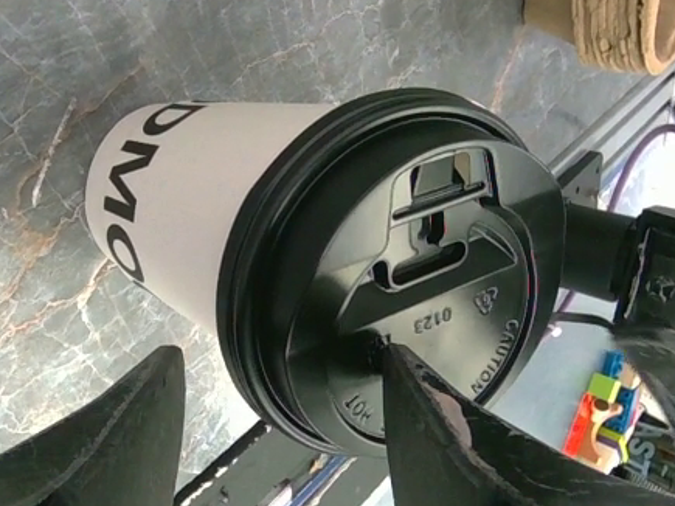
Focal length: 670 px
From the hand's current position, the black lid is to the right.
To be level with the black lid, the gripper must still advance 1.5cm.
